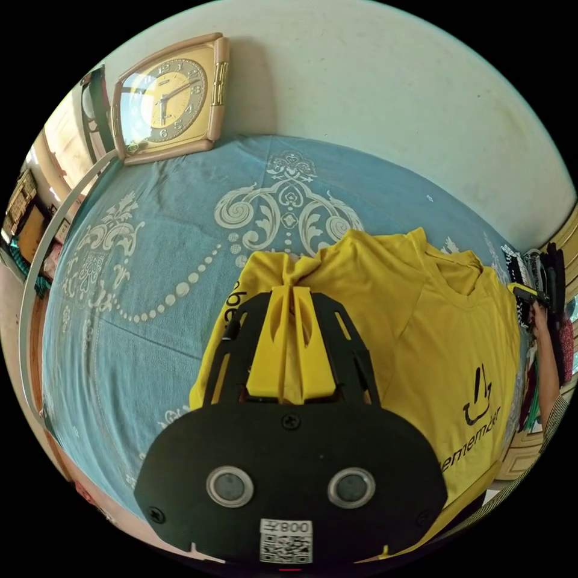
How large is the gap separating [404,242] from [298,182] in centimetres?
27.5

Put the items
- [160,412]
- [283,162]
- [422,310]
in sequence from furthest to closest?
[283,162]
[422,310]
[160,412]

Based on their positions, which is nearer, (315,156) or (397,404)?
(397,404)

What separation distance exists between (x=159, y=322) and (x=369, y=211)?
479 mm

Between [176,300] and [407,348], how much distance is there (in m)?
0.39

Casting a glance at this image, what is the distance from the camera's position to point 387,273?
0.27 meters

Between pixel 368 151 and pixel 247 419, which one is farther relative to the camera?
pixel 368 151

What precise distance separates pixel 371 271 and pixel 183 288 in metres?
0.32

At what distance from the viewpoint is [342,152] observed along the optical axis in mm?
433

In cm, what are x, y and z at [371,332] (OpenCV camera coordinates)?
(12.3, 5.6, 23.6)

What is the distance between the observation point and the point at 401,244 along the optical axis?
0.29 metres

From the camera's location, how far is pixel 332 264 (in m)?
0.26

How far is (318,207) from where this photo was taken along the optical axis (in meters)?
0.33

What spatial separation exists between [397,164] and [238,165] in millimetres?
592

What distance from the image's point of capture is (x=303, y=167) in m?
0.38

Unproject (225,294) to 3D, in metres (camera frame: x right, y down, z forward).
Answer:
(-0.100, -0.001, 0.249)

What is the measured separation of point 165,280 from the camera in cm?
24.5

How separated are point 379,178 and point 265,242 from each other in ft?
1.40

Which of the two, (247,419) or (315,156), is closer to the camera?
(247,419)

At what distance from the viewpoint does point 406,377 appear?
0.723ft

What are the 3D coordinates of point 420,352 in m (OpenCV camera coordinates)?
(0.232, 0.103, 0.238)

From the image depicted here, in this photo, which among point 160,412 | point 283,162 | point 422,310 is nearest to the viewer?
point 160,412

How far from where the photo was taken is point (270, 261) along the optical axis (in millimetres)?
248
